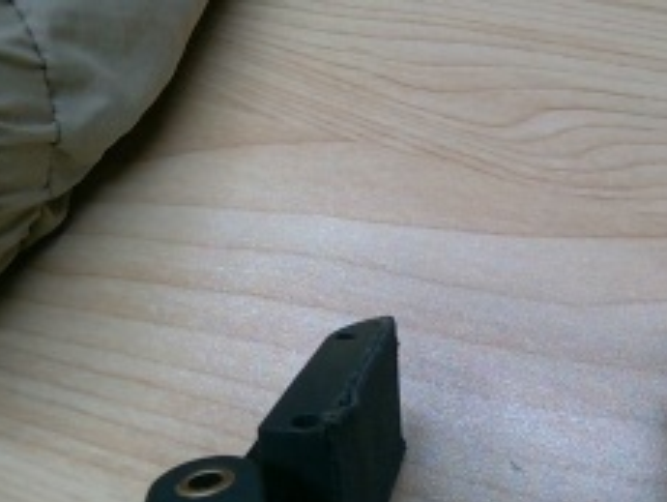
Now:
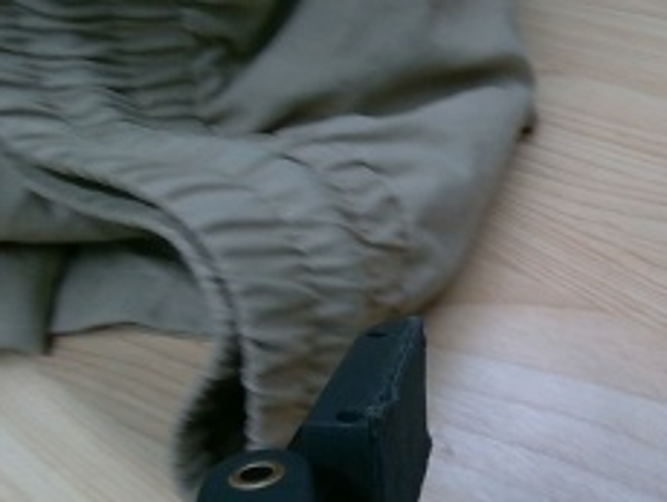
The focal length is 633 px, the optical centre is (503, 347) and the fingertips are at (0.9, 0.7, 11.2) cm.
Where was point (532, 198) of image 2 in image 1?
[266, 31]
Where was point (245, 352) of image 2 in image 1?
out of view
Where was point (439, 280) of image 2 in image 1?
[116, 111]
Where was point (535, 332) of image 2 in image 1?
[267, 172]
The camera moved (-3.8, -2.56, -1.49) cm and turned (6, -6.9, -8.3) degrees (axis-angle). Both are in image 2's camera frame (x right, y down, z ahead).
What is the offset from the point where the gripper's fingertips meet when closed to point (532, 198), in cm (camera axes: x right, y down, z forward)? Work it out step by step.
Match in image 1: (266, 31)
Lens distortion: small
Corrected for the turn = (266, 31) rotated by (-6, 6.9, 8.3) degrees = (397, 95)
Disparity in x = 397 - 532 = -135 px
Pixels from centre = 397 - 503 = -106 px
Depth = (focal length · move right - pixels from centre · move ahead) / disparity = (633 · (-3.8) - (-106) · (-1.49)) / (-135) = (-2405.4 - 157.94) / (-135) = -2563.34 / (-135) = 19.0 cm
Right of the camera = (x - centre x) · depth / focal length = (532 - 503) · 19.0 / 633 = 0.9 cm
Down from the camera = (y - centre y) · depth / focal length = (198 - 347) · 19.0 / 633 = -4.5 cm
From the fingertips = (right, down, depth) - fingertips = (0.9, -4.5, 19.0) - (0.9, 0.7, 11.2) = (0.0, -5.2, 7.8) cm
Between the fingers? no
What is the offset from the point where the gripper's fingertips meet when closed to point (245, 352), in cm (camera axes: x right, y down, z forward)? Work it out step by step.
Match in image 1: out of view, so can't triangulate
Estimated depth ≈ 10.1 cm
Right of the camera = (x - centre x) · depth / focal length = (245 - 503) · 10.1 / 633 = -4.1 cm
Down from the camera = (y - centre y) · depth / focal length = (352 - 347) · 10.1 / 633 = 0.1 cm
From the fingertips = (right, down, depth) - fingertips = (-4.1, 0.1, 10.1) - (0.9, 0.7, 11.2) = (-5.0, -0.6, -1.1) cm
Between the fingers? no
